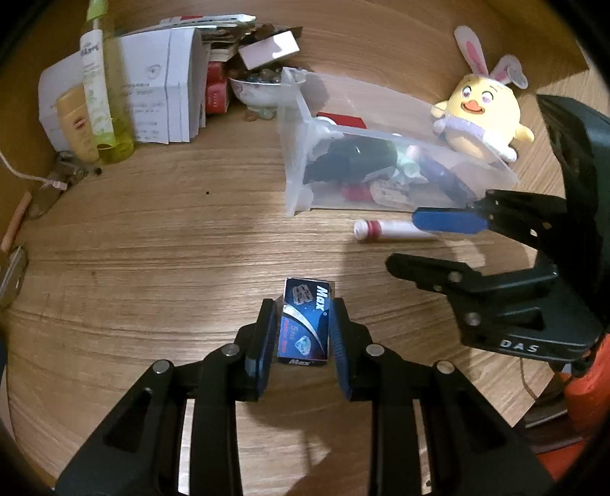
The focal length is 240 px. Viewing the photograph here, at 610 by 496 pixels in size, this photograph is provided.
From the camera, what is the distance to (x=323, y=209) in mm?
188

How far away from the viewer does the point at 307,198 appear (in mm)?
169

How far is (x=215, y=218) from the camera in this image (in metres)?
0.165

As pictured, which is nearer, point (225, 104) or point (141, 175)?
point (141, 175)

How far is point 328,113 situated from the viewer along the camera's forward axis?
0.235m

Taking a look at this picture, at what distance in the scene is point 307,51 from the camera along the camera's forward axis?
27.5 cm

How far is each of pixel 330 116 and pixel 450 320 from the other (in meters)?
0.232

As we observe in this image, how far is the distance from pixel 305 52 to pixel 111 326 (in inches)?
16.32

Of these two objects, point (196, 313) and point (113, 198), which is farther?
point (113, 198)

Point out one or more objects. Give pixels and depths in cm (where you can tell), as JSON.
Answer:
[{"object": "wooden desk", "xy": [153, 248], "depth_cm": 14.1}, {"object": "small blue packet", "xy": [305, 322], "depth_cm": 12.2}, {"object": "clear plastic bin", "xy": [301, 152]}]

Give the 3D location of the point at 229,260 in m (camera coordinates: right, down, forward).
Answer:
(-0.049, 0.008, 0.147)

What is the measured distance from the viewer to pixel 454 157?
14.6 centimetres

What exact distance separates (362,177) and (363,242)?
49 millimetres

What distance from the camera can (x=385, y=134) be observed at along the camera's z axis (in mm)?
130

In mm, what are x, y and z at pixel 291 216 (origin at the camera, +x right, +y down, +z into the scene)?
(-10, -23, 178)

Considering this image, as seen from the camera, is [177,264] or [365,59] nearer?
[177,264]

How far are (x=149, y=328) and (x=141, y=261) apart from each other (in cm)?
4.9

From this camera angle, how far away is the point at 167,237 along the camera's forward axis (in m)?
0.148
